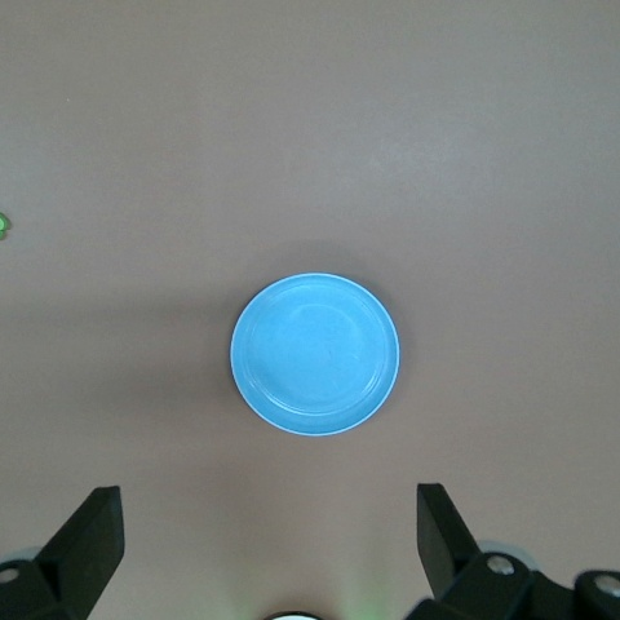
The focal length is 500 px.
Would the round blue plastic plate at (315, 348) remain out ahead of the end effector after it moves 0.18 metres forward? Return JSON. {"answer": true}
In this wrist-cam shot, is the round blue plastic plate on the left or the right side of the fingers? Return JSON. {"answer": "right"}
